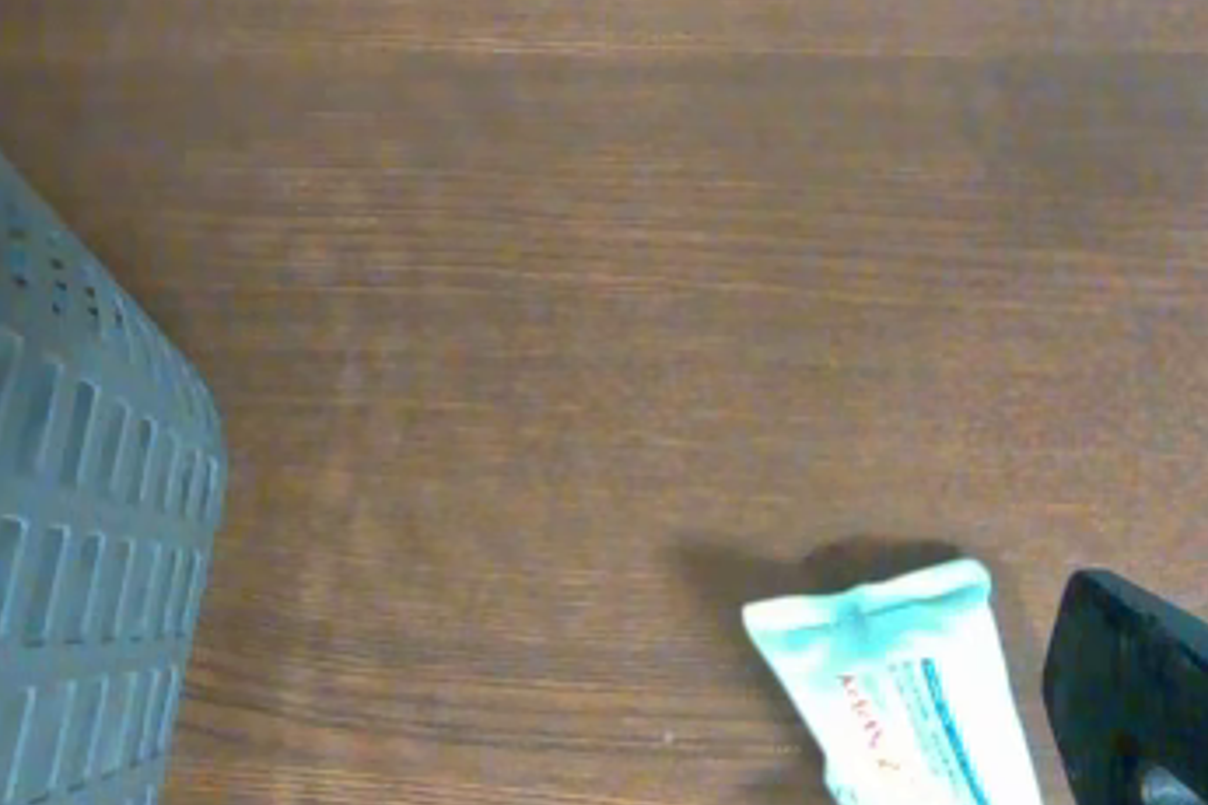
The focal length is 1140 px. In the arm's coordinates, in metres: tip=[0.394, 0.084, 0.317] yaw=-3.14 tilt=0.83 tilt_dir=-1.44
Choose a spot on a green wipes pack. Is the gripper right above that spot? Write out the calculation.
Green wipes pack: at (880, 652)
Where the gripper would land: (625, 667)
Error right in the image ≈ 0.083 m
Error up in the image ≈ 0.005 m
Image right, in the arm's axes = (cos(yaw), sin(yaw)) = (cos(-3.14), sin(-3.14)) = (-1.000, -0.002)
Image up, in the arm's axes = (-sin(yaw), cos(yaw)) = (0.002, -1.000)
Move = error right × image right + error up × image up = 0.083 × (-1.000, -0.002) + 0.005 × (0.002, -1.000) = (-0.083, -0.005) m
New position = tip + move = (0.394, 0.084) + (-0.083, -0.005) = (0.311, 0.079) m
Length of the move = √((-0.083)² + (-0.005)²) = 0.083 m
Lined up (within 0.02 m)? 0.083 ≥ 0.02, so no
